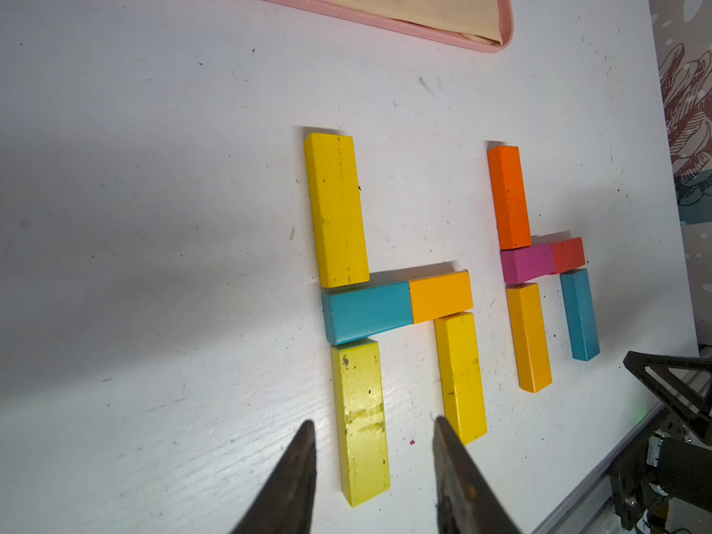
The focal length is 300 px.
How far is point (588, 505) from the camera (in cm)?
32.4
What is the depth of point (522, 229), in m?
0.279
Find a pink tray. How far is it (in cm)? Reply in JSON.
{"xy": [464, 43], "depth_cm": 26.4}
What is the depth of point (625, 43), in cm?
45.6
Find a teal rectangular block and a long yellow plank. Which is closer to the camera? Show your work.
Teal rectangular block: pixel (360, 312), depth ≈ 19.1 cm
Long yellow plank: pixel (455, 327), depth ≈ 22.9 cm
Depths: 19.1 < 22.9
Answer: teal rectangular block
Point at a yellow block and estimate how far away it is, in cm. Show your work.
Position in the image: (330, 156)
Edges: (327, 134), (345, 284)
Size in pixels = √((345 − 327)² + (284 − 134)²) = 151 px
Physical size ≈ 9.0 cm
Distance = focal length × physical size / size in pixels = 300 × 9.0 / 151 = 17.9 cm
